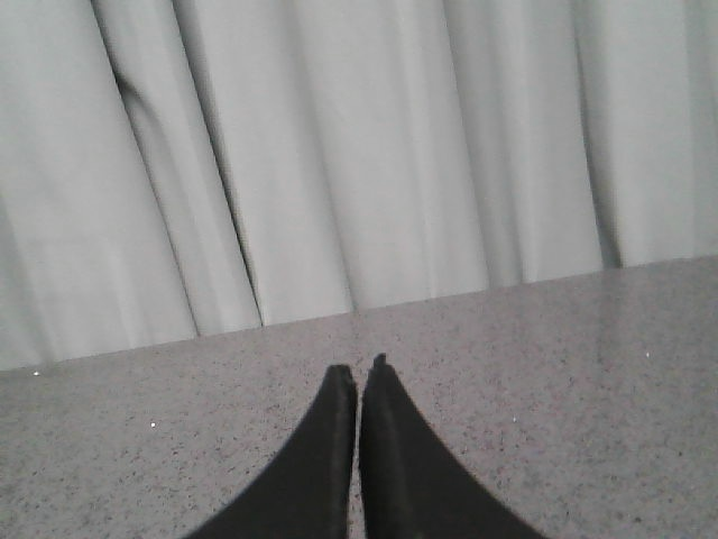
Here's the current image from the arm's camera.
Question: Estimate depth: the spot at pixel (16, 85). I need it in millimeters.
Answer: About 555 millimeters.

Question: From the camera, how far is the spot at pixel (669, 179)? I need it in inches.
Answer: About 23.9 inches.

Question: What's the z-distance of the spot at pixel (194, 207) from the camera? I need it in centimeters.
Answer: About 58.4 centimeters.

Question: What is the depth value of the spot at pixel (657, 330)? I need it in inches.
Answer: About 19.1 inches.

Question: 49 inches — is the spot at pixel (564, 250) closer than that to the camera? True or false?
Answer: True.

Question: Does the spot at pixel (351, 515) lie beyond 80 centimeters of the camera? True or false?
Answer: False.

